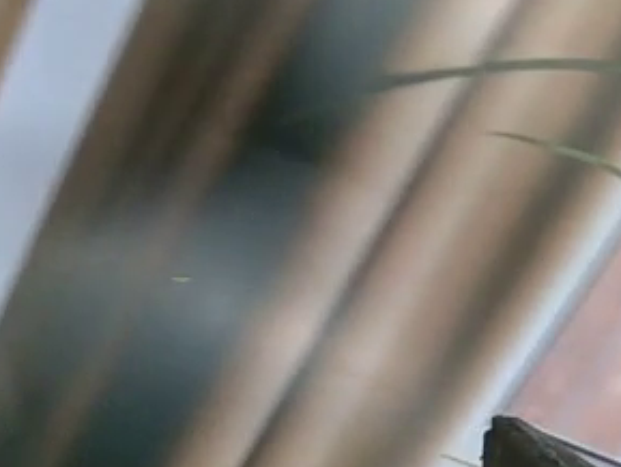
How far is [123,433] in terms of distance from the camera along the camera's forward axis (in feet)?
0.663

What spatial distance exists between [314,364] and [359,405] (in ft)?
0.052

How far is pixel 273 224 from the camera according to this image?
7.45 inches

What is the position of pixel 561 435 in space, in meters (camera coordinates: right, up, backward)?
(0.061, -0.049, -0.223)

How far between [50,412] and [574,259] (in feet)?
0.391

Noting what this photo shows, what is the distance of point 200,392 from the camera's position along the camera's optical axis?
20.1 cm

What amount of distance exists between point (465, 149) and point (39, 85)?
0.085 m

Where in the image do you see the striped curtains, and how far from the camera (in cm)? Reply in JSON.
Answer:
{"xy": [319, 186], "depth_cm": 18.8}

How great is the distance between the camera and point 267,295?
19.5 centimetres

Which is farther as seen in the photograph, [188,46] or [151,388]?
[151,388]

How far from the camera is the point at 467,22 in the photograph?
180 mm

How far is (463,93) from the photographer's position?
18.5 cm

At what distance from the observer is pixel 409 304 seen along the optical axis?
0.662 feet

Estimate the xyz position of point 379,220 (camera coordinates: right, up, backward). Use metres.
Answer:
(0.014, 0.002, -0.193)

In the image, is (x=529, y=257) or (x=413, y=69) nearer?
(x=413, y=69)

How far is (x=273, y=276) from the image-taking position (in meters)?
0.194

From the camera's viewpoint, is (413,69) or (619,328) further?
(619,328)

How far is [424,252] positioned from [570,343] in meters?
0.044
